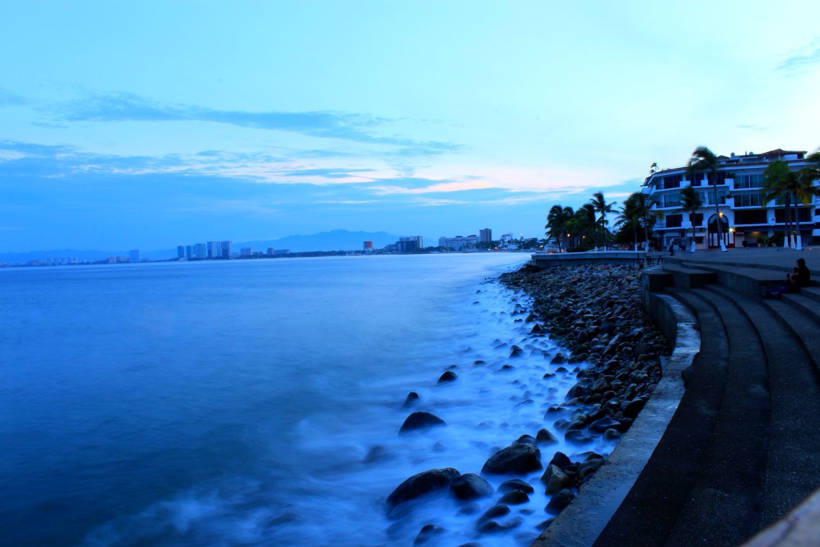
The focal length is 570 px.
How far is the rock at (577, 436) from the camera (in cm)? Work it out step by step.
Edges: (564, 434), (593, 439)
Real span ≈ 38.8 cm
Span in the image = √((593 - 564)² + (439 - 434)²) = 29 px
Distance = focal length × real span / span in the image = 570 × 38.8 / 29 = 762.6 cm
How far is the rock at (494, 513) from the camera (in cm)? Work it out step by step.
Edges: (478, 520), (510, 511)
Real span ≈ 34.6 cm
Span in the image = √((510 - 478)² + (520 - 511)²) = 33 px
Distance = focal length × real span / span in the image = 570 × 34.6 / 33 = 597.6 cm
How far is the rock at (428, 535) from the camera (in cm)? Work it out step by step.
Edges: (413, 544), (443, 527)
Real span ≈ 35.5 cm
Span in the image = √((443 - 413)² + (544 - 527)²) = 34 px
Distance = focal length × real span / span in the image = 570 × 35.5 / 34 = 595.1 cm
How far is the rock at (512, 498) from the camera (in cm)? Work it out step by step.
Edges: (499, 501), (528, 494)
Real span ≈ 32.0 cm
Span in the image = √((528 - 499)² + (501 - 494)²) = 30 px
Distance = focal length × real span / span in the image = 570 × 32.0 / 30 = 608.0 cm
